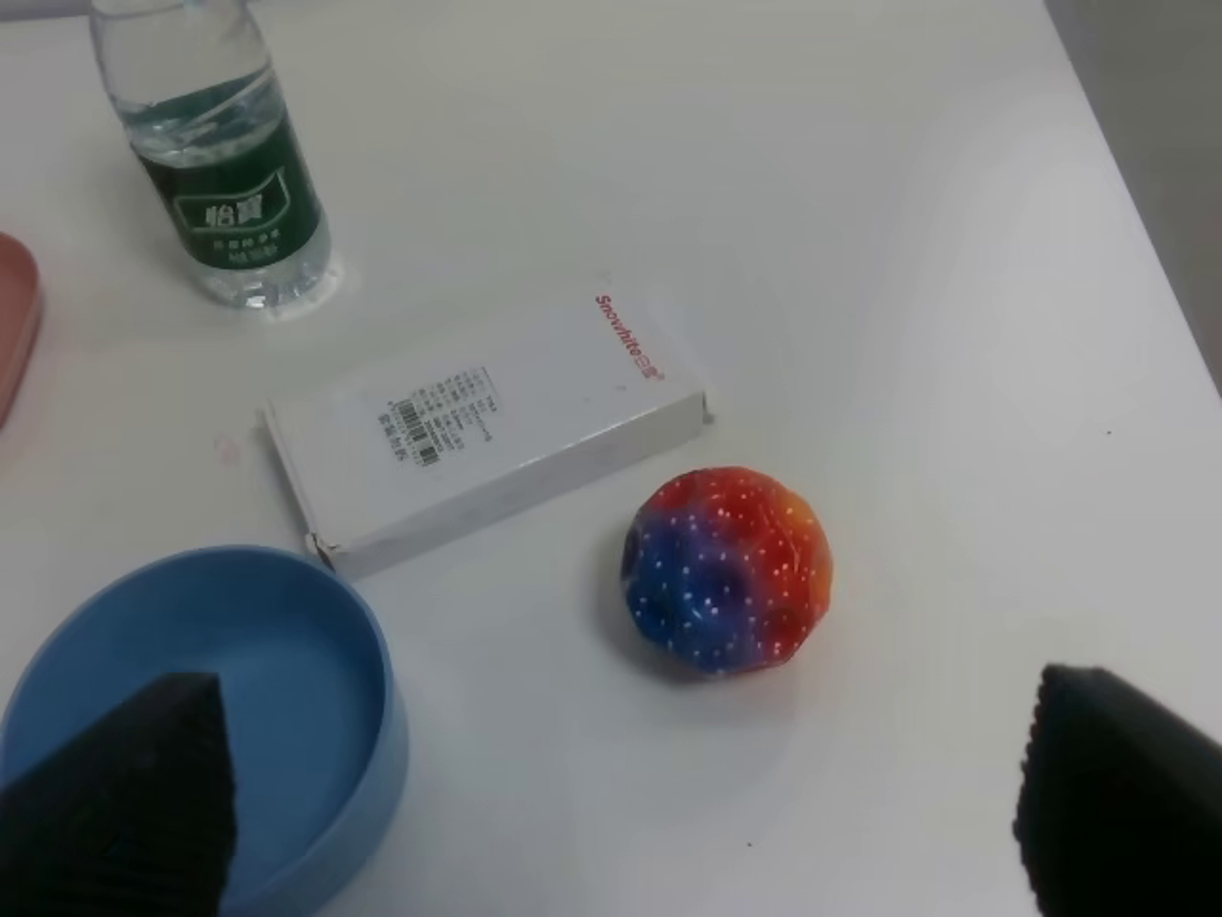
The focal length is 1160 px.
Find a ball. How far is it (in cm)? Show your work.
Location: (730, 570)
Endpoints: (638, 512), (815, 630)
Apparent size = √((815 - 638)² + (630 - 512)²) = 213 px
Physical size ≈ 6.7 cm
Depth = focal length × physical size / apparent size = 1160 × 6.7 / 213 = 36.5 cm
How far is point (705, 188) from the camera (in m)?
0.554
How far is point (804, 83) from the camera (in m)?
0.599
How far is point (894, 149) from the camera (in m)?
0.564
